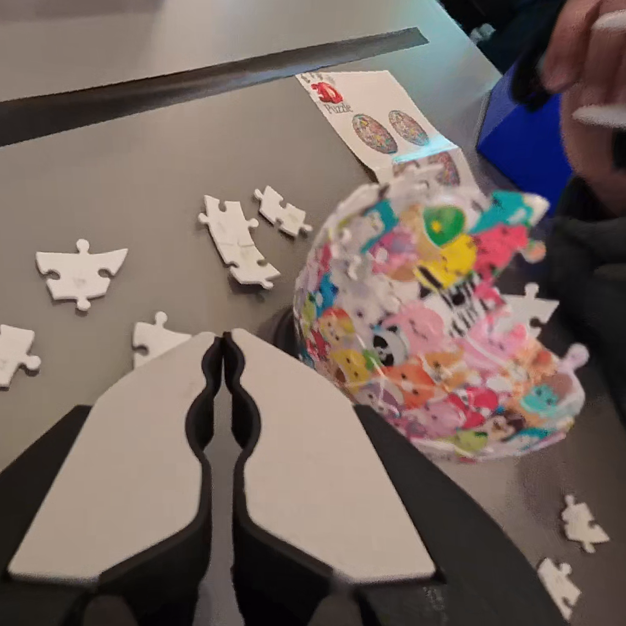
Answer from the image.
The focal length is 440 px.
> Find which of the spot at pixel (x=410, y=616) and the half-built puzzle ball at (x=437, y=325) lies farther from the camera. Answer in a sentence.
That would be the half-built puzzle ball at (x=437, y=325).
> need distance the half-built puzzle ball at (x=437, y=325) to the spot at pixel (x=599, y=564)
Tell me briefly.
Close to 26.0 centimeters.
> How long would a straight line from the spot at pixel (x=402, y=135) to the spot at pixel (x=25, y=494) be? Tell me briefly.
roughly 43.9 centimeters
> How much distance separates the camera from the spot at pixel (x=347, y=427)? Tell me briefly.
Roughly 9.0 centimeters.
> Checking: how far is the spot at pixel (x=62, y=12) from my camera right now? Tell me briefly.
26.5 centimeters.
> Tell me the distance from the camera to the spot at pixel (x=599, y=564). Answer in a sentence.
I'd say 30.2 centimeters.
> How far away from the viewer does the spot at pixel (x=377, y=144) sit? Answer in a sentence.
The spot at pixel (x=377, y=144) sits about 40.9 centimeters away.
